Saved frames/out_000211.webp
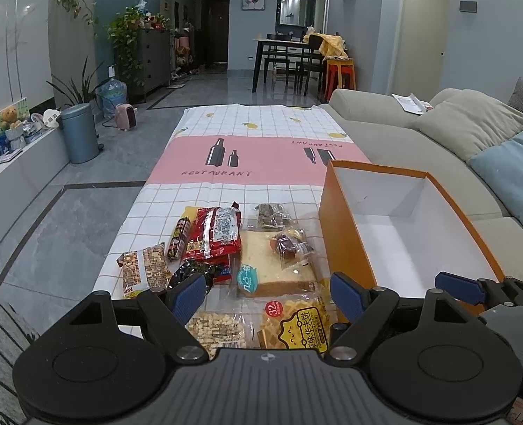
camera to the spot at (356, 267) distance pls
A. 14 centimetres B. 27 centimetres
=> B
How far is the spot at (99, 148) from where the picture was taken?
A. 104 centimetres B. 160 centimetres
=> B
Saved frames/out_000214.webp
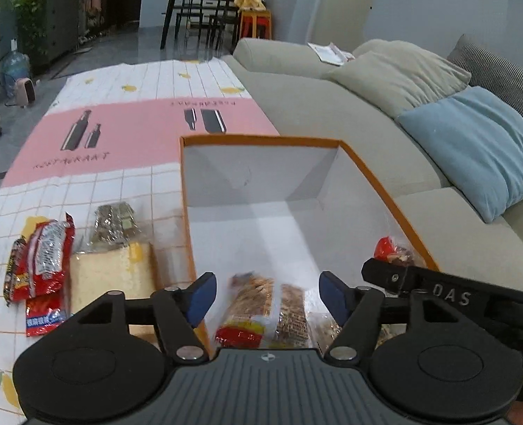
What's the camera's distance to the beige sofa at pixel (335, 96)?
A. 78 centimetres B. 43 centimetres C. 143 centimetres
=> A
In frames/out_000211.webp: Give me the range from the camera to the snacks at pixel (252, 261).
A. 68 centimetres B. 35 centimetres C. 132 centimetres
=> B
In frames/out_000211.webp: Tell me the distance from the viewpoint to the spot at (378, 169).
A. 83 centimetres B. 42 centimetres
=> B
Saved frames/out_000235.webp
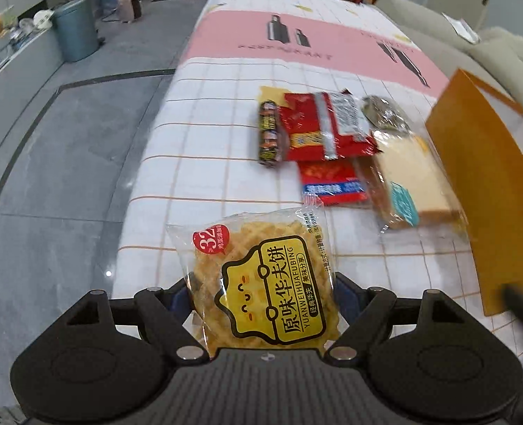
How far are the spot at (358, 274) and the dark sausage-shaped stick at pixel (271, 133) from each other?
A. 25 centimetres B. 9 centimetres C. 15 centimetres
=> C
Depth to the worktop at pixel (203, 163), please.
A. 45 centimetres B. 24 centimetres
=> B
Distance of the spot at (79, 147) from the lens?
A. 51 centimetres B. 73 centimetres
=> B
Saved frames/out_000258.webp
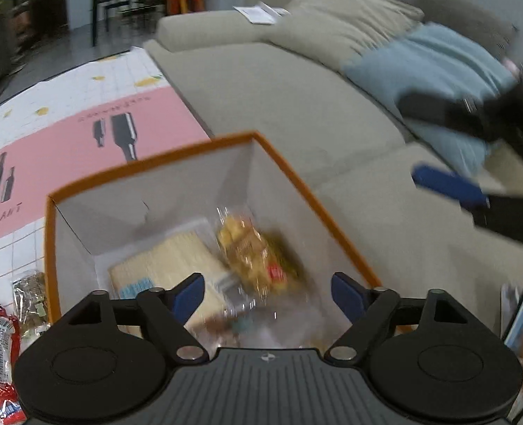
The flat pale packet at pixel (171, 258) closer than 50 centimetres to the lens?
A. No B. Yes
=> B
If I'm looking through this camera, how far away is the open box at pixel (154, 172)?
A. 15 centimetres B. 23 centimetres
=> B
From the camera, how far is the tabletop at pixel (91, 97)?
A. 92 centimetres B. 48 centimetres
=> B
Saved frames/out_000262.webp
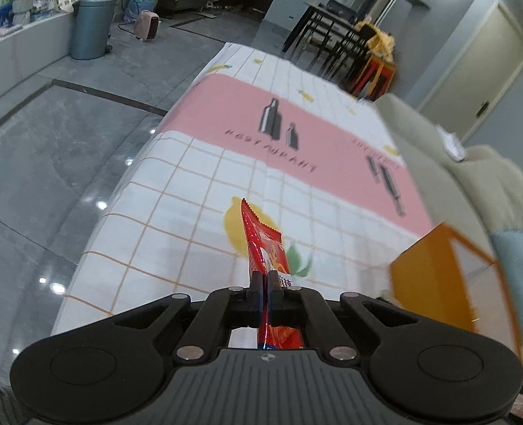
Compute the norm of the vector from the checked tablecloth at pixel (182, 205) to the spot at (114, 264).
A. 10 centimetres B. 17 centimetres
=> A
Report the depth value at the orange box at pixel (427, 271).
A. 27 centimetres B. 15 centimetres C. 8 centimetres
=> A
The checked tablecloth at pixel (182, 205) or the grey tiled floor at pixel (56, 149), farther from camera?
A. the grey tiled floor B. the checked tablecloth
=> A
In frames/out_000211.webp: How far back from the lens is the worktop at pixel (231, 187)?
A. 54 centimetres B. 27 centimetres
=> A
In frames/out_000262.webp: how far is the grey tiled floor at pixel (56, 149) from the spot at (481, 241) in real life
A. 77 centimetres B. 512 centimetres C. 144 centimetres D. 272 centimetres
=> C
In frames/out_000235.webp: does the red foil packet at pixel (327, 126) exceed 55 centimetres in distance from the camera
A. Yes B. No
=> B
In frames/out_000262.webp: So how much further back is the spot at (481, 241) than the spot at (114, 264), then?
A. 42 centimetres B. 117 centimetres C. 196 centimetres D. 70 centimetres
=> A
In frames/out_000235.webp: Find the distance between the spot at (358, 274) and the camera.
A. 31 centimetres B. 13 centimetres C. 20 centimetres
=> C
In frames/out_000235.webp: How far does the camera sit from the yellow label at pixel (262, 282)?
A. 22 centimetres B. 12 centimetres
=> B
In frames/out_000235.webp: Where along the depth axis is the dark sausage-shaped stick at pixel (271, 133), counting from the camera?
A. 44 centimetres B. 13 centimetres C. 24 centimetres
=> C
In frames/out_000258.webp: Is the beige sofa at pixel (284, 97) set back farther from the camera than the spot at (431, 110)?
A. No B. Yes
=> B
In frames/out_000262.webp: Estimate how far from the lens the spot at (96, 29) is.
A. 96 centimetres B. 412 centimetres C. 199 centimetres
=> A
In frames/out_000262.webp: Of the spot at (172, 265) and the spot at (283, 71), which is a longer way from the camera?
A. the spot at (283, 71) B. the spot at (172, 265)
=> A
